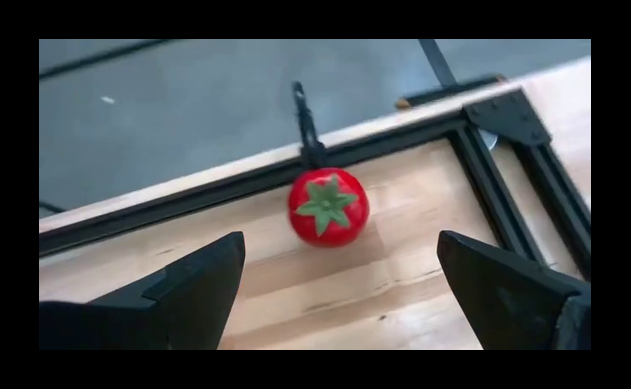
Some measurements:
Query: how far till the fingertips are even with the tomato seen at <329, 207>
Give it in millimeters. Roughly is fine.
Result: 109
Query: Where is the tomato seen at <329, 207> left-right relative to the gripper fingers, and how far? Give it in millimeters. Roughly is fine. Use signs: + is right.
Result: -3
